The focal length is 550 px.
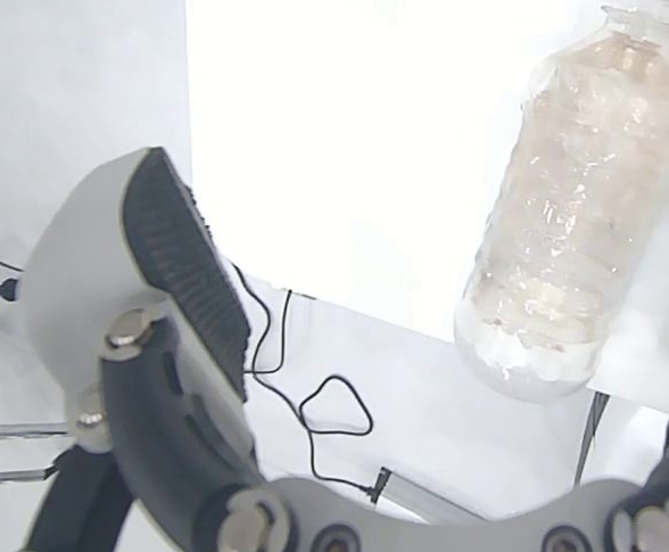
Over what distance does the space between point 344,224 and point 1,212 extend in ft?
5.273

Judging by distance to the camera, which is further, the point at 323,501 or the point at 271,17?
the point at 271,17

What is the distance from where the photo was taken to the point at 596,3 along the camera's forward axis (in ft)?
0.631

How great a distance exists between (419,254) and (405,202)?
0.031 m

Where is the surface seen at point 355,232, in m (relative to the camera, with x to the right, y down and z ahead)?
(0.012, -0.024, 0.310)

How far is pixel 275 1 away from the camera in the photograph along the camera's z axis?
0.265m

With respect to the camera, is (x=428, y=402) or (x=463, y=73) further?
(x=428, y=402)

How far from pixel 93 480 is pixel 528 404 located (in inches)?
42.24

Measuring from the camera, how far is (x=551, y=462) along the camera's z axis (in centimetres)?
111.0

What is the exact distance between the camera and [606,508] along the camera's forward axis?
0.211ft

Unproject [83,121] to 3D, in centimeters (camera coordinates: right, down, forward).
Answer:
(-57.0, -35.4, 132.3)

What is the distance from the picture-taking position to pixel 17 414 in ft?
6.635

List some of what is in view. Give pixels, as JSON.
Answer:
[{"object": "clear plastic bottle", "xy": [578, 223]}]

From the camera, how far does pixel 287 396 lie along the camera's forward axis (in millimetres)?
1373

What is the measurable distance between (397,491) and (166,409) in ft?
4.314

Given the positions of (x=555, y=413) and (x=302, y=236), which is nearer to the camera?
(x=302, y=236)

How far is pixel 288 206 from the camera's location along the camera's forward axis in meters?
0.324

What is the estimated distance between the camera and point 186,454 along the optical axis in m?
0.083
